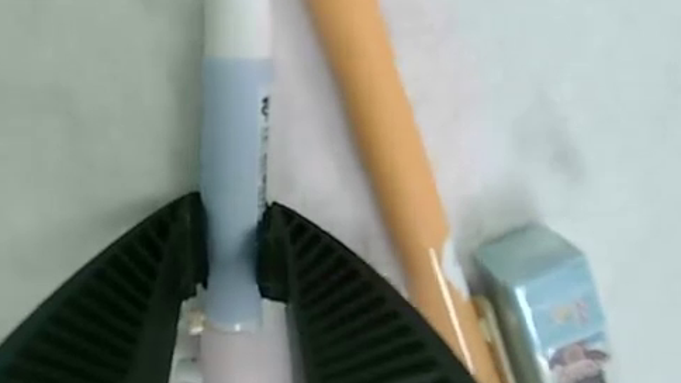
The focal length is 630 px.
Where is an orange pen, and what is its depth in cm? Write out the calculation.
Pixel: (369, 93)
Edge pixels: (361, 158), (421, 139)
Size in the image = √((421 − 361)² + (158 − 139)²) = 63 px
Actual size ≈ 1.2 cm
Depth = focal length × actual size / size in the image = 630 × 1.2 / 63 = 12.0 cm
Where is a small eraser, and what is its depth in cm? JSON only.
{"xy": [552, 333], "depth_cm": 11.7}
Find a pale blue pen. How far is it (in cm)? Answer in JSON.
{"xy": [232, 121], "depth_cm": 11.5}
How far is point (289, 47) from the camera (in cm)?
11.7
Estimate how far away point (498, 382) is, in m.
0.13
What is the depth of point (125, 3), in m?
0.11
